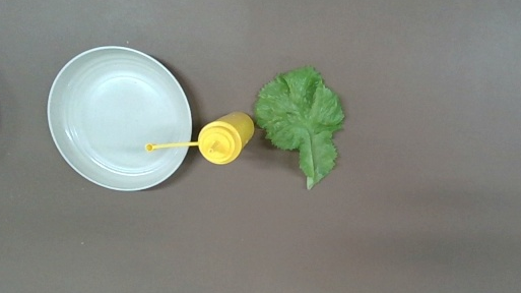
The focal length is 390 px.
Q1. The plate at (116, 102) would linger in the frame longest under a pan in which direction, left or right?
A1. left

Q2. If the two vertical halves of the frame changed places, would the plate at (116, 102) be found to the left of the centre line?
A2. no

